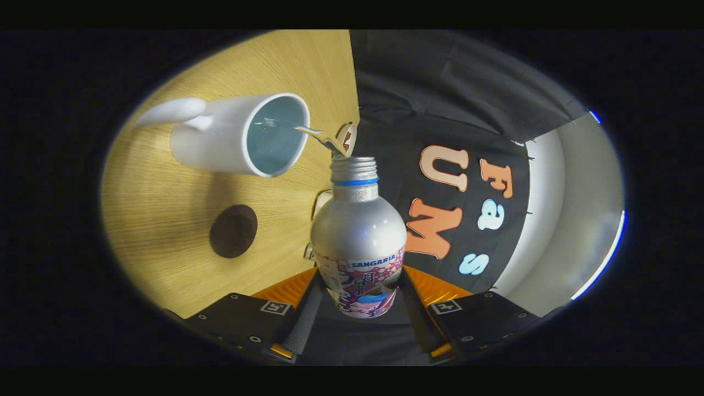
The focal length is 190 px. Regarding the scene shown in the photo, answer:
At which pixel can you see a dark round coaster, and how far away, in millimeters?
(233,231), 226 millimeters

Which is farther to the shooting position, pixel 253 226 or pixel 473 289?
pixel 473 289

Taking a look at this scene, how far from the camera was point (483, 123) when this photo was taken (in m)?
0.854

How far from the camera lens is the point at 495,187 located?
877mm

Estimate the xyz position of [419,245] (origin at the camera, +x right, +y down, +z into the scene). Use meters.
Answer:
(0.246, 0.241, 0.818)

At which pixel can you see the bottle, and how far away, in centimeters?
(358,231), 8.3 centimeters

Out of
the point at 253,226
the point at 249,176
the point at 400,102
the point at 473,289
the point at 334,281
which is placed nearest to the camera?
the point at 334,281

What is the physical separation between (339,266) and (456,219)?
0.882 meters

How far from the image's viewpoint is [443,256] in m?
0.810

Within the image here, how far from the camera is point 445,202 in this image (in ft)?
2.800

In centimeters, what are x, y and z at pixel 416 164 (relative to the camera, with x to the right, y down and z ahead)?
(25.3, -26.1, 89.9)

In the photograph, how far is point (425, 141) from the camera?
3.068 ft

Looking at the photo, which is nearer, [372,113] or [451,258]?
[451,258]

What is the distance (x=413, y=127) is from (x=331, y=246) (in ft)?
3.612

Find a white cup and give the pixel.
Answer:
(236, 135)

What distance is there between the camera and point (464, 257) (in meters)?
0.810

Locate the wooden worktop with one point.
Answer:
[165,220]

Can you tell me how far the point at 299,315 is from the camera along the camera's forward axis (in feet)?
0.201

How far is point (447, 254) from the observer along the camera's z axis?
0.811m

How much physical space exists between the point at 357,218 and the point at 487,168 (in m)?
1.122
